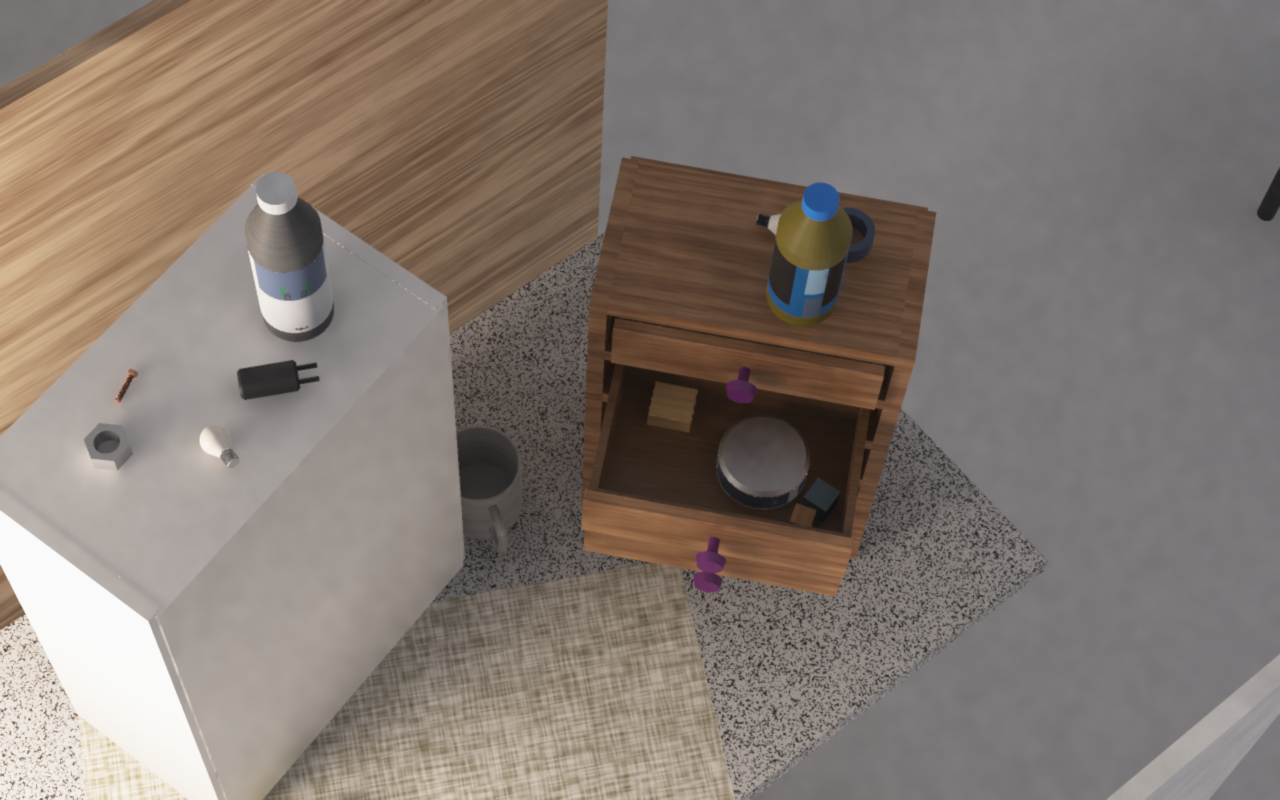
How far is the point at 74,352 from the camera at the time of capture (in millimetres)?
2322

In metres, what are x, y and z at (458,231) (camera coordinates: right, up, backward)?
(-0.214, 0.199, -2.680)

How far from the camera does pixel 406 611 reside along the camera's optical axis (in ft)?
7.477

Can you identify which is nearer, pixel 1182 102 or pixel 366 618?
pixel 366 618

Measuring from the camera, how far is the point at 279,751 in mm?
2188

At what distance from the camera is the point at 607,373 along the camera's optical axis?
85.47 inches

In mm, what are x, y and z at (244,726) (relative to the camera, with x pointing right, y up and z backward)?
(-359, -296, -2061)

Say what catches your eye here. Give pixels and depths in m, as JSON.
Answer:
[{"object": "mug", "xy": [488, 483], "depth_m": 2.397}, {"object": "bottle", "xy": [289, 261], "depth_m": 1.757}]

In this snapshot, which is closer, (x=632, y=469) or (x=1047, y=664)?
(x=632, y=469)

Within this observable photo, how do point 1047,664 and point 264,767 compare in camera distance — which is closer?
point 264,767

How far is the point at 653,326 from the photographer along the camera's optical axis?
202.9 centimetres

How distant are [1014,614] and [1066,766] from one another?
231 mm

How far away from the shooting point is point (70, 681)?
84.70 inches

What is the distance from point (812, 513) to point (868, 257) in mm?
240

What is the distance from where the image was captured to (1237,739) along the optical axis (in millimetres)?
2083

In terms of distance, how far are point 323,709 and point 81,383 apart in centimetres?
52.3

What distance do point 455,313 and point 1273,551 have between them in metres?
1.276

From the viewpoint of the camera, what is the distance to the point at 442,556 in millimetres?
2277
